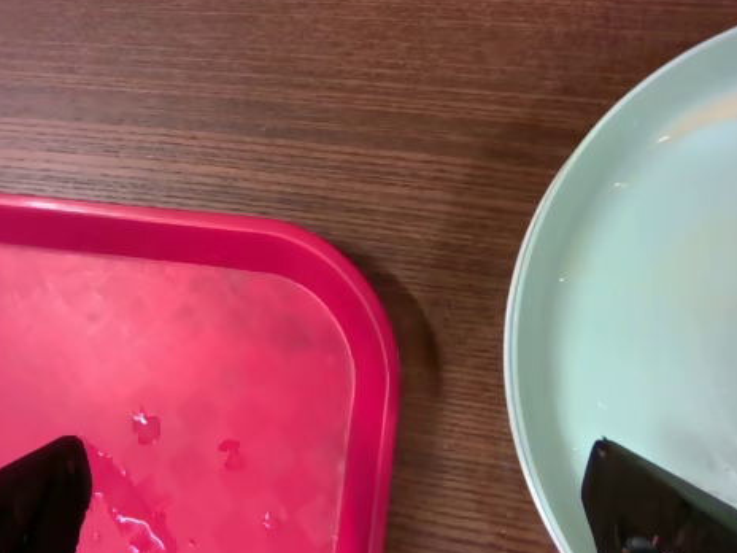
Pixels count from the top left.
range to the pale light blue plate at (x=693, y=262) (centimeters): 15.3
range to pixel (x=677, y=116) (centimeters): 14.9
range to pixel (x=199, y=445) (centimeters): 16.1
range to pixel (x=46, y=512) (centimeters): 7.9
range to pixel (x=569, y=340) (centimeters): 15.1
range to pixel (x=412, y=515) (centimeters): 15.6
